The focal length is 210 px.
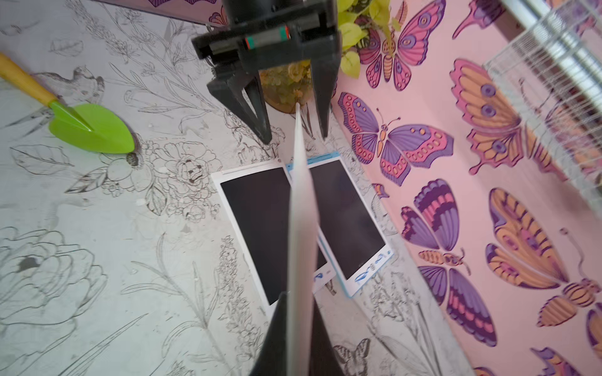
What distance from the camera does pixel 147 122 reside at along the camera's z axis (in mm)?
353

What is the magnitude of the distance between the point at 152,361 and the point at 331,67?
0.340 meters

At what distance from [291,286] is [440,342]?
0.613 metres

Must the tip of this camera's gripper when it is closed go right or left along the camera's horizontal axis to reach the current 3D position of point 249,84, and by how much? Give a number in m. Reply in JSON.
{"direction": "left", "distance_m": 0.044}

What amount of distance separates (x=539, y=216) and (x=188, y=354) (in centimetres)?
62.3

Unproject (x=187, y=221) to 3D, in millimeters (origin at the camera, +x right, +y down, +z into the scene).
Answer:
(-165, 51, 323)

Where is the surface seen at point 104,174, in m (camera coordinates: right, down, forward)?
(-0.266, -0.013, 0.293)

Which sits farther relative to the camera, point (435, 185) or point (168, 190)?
point (435, 185)

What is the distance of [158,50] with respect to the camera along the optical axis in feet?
1.395

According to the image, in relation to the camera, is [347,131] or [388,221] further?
[347,131]

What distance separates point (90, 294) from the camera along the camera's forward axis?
0.240m

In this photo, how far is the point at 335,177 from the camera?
53.3 centimetres

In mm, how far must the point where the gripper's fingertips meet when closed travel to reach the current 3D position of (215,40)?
162

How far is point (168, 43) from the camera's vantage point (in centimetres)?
44.4

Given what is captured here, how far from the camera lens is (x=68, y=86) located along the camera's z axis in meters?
0.316

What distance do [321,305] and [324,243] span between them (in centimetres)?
10.6

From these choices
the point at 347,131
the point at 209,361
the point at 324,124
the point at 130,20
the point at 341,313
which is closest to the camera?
the point at 324,124

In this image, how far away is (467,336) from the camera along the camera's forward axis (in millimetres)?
527

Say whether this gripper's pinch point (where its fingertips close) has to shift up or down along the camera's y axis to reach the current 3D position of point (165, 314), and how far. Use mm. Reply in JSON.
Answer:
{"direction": "down", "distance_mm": 101}

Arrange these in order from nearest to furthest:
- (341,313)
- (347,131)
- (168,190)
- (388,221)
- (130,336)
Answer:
(130,336) < (168,190) < (341,313) < (388,221) < (347,131)

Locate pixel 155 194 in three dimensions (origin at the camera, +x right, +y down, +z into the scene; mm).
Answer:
(-209, 13, 316)

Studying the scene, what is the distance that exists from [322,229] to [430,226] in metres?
0.306

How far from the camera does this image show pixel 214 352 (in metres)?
0.275

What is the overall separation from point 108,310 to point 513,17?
0.735 m

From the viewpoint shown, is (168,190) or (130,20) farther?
(130,20)

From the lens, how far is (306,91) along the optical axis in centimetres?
51.1

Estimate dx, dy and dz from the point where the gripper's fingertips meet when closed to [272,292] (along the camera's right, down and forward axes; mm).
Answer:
(-38, 111, 246)
